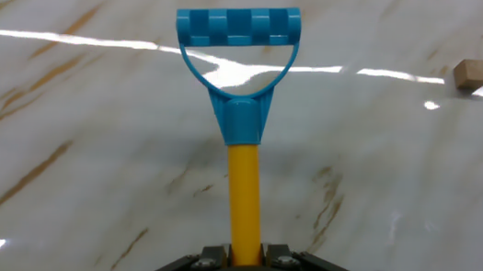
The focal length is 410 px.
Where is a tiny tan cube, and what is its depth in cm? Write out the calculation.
Location: (472, 72)
Edges: (471, 60), (471, 89)
Size in pixels = 89 − 60 = 29 px
Real size ≈ 2.5 cm
Depth = focal length × real size / size in pixels = 410 × 2.5 / 29 = 35.3 cm
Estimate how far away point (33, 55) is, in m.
0.35
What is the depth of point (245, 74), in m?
0.35
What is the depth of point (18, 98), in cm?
33.6
